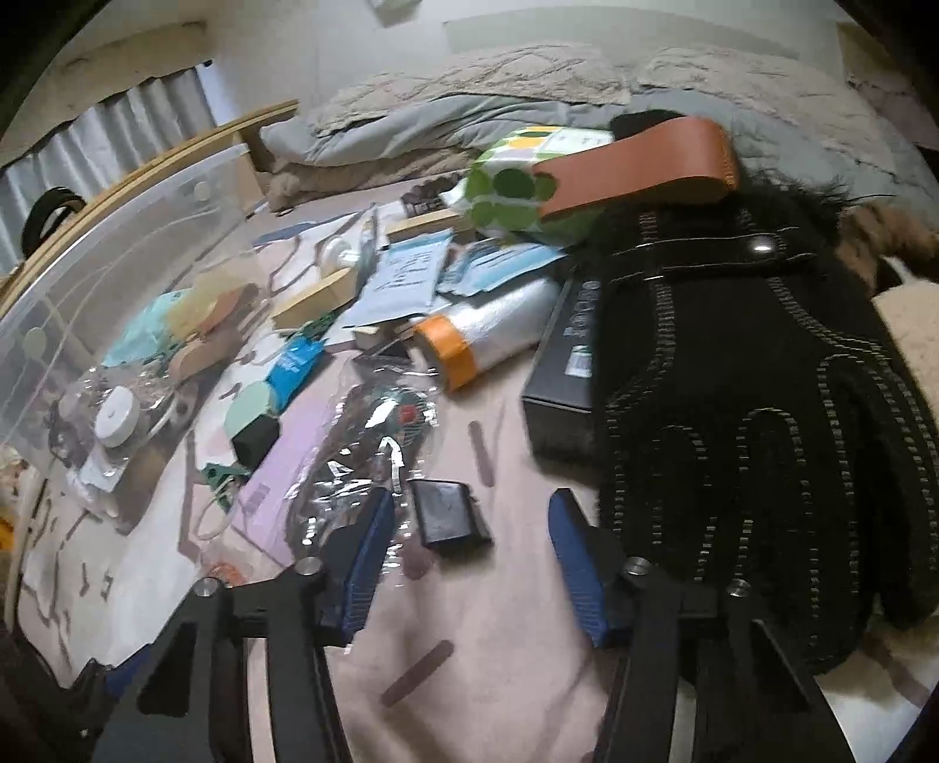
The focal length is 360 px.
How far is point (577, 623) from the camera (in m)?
0.110
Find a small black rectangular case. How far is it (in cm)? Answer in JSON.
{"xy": [448, 512], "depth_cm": 13.1}
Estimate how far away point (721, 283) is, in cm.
10.3
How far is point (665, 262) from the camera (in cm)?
12.0
